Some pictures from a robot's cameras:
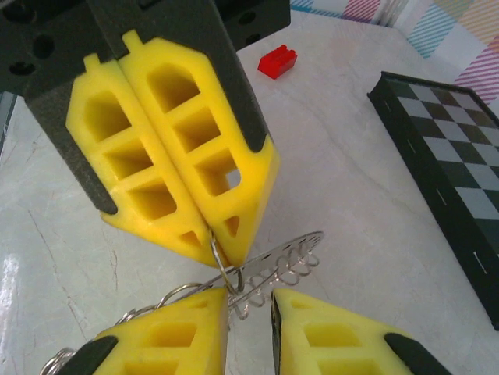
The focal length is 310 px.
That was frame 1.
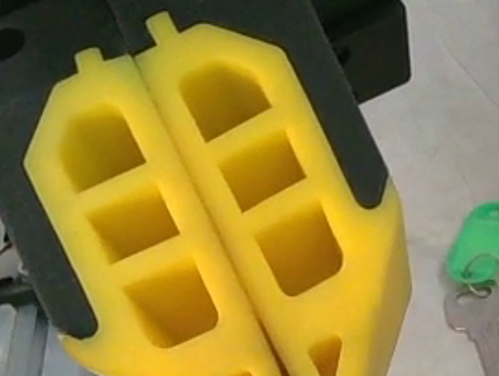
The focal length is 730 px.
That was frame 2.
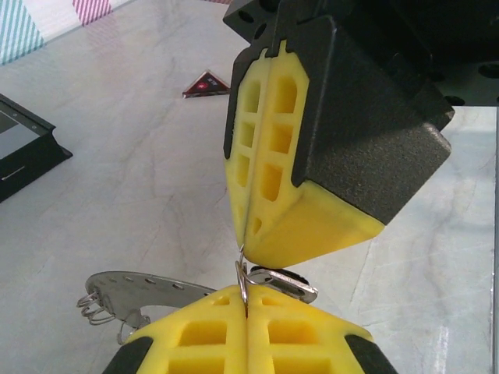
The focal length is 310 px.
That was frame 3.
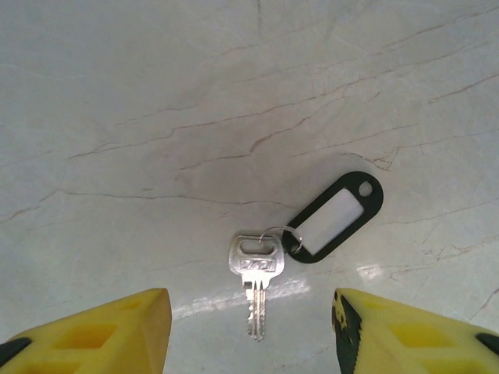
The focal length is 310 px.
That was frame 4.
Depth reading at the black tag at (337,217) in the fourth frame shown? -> Approximately 13 centimetres
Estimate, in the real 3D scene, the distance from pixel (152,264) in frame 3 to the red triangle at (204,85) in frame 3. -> Approximately 27 centimetres
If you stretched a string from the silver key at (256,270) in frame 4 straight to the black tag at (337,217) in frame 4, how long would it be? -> Approximately 4 centimetres
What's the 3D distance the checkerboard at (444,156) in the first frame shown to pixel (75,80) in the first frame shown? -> Approximately 40 centimetres
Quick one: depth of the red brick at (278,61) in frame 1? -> Approximately 44 centimetres
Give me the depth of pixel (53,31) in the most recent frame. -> Approximately 13 centimetres
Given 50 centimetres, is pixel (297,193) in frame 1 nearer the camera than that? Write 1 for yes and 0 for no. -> 1
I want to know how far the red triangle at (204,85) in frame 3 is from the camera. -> Approximately 42 centimetres
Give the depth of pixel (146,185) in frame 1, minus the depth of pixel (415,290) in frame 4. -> -6 centimetres
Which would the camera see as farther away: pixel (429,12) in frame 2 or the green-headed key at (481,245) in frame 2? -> Pixel (429,12) in frame 2
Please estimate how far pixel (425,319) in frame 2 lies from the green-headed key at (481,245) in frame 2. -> Approximately 4 centimetres
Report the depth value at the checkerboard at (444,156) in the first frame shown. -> Approximately 37 centimetres
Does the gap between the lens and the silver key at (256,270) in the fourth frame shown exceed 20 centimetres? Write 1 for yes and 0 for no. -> 0
